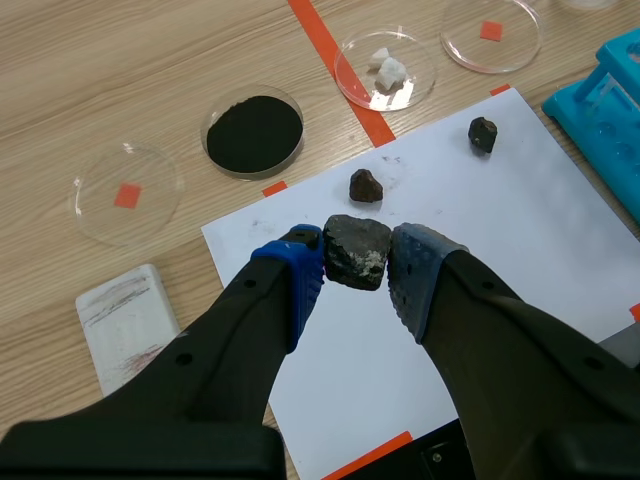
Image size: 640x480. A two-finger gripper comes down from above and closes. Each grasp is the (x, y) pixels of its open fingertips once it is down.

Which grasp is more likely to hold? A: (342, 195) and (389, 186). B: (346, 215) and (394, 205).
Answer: A

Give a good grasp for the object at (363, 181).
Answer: [[337, 187], [396, 193]]

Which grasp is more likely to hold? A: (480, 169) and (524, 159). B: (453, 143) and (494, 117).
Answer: B

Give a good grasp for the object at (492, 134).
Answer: [[456, 140], [505, 140]]

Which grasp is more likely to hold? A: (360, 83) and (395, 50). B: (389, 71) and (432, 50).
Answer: A

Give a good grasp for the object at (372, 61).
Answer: [[368, 57], [406, 86]]

